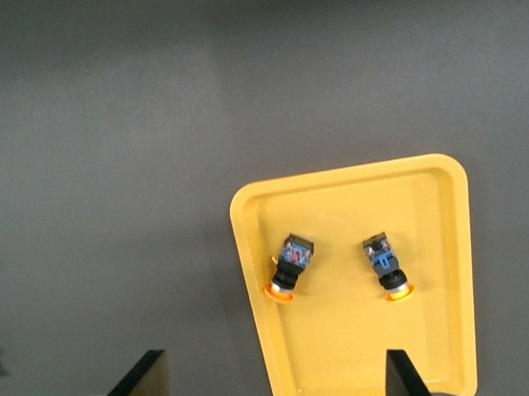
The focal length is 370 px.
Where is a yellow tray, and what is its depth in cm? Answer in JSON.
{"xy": [326, 340], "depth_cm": 50.6}
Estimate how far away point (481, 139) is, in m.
0.412
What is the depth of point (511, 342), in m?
0.480
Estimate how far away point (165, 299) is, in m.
0.515
